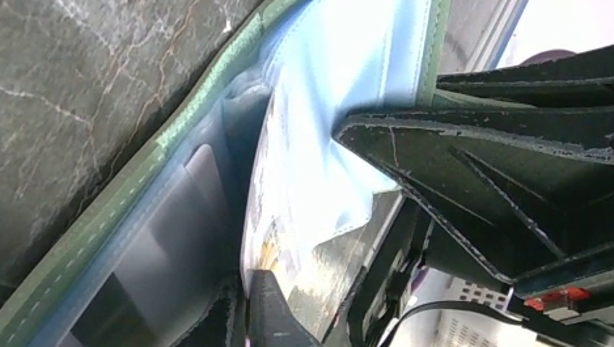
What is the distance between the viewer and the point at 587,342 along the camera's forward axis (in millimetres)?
301

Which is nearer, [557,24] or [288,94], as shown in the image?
[288,94]

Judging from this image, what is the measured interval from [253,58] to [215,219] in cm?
3.9

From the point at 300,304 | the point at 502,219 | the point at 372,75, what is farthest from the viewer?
the point at 300,304

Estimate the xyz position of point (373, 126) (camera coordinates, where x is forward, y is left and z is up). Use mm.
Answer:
(176, -20, 14)

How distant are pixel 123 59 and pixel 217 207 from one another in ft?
0.158

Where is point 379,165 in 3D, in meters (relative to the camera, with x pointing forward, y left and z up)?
(0.190, -0.023, 0.002)

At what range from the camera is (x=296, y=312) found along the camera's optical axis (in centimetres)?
23.0

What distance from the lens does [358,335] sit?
32.0 cm

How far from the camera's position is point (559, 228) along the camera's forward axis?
0.182 m

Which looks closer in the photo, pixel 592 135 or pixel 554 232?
pixel 592 135

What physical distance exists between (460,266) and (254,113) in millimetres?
249

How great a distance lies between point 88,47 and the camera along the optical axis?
0.091 m

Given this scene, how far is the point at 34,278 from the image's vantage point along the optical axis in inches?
3.56

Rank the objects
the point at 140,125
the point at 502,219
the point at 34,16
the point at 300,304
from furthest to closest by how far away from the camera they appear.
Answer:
the point at 300,304 → the point at 502,219 → the point at 140,125 → the point at 34,16

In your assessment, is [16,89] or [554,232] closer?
[16,89]

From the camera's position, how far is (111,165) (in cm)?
10.4

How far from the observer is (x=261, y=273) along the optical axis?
0.138 m

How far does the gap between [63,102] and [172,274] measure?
51mm

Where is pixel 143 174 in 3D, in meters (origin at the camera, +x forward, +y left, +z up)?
(0.105, 0.031, 0.000)

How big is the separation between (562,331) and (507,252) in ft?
0.453

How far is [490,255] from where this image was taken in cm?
19.4

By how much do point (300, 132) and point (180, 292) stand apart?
0.194ft
